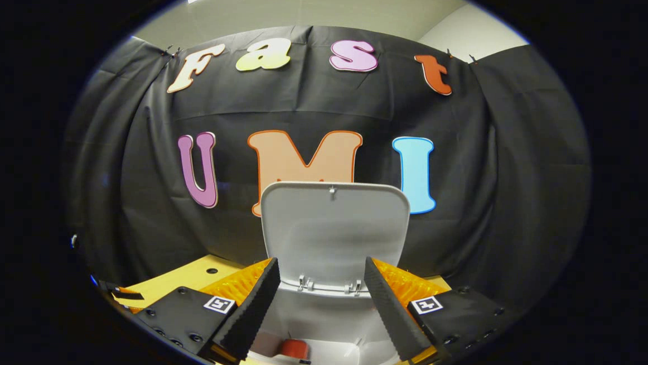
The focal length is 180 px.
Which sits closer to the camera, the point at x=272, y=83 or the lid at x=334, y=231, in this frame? lid at x=334, y=231
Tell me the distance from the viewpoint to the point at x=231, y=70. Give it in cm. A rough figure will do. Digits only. 48
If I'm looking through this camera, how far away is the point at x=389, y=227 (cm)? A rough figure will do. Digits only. 19
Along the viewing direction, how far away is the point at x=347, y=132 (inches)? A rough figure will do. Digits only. 20
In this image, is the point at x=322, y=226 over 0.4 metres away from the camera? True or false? false
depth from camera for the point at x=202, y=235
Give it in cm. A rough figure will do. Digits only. 63
